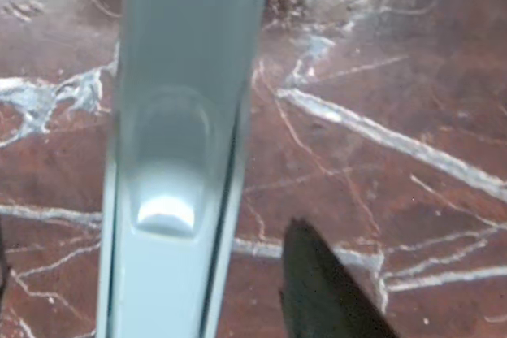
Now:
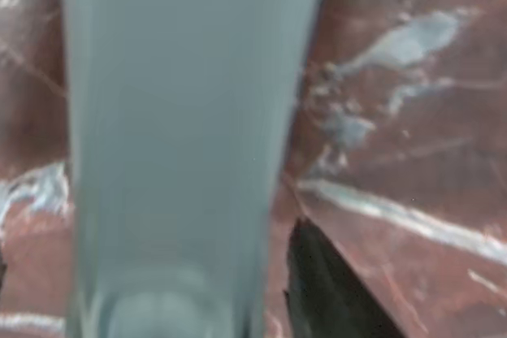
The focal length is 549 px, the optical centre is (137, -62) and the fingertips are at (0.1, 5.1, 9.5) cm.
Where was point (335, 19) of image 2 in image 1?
out of view
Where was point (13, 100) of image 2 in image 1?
[67, 15]
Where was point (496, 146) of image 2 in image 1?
[425, 63]
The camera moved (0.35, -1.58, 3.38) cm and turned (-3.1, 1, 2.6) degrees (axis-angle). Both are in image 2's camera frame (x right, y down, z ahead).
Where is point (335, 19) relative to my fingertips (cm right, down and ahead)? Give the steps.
In image 1: out of view, so can't triangulate
Estimated depth ≈ 8.3 cm
Right of the camera = (x − centre x) × depth / focal length = (335 − 137) × 8.3 / 549 = 3.0 cm
Down from the camera = (y − centre y) × depth / focal length = (19 − (-62)) × 8.3 / 549 = 1.2 cm
From the fingertips = (right, down, depth) − fingertips = (3.0, 1.2, 8.3) − (0.1, 5.1, 9.5) = (2.9, -3.9, -1.2) cm
Would the fingertips close on that exact spot? no
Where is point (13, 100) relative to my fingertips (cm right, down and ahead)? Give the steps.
In image 1: (67, 15)
Lens distortion: small
Corrected for the turn = (67, 15) rotated by (3.1, -1, -2.6) degrees = (61, -12)
Shift in y = -12 − 100 = -112 px
Pixels from centre = -12 − (-62) = 50 px
Depth = (focal length × move down − pixels from centre × move ahead) / shift = (549 × (-1.58) − 50 × 3.38) / (-112) = (-867.42 − 169) / (-112) = -1036.42 / (-112) = 9.3 cm
Right of the camera ≈ -2.1 cm
Down from the camera ≈ 2.5 cm
From the fingertips = (right, down, depth) − fingertips = (-2.1, 2.5, 9.3) − (0.1, 5.1, 9.5) = (-2.2, -2.6, -0.2) cm
Would the fingertips close on that exact spot? no
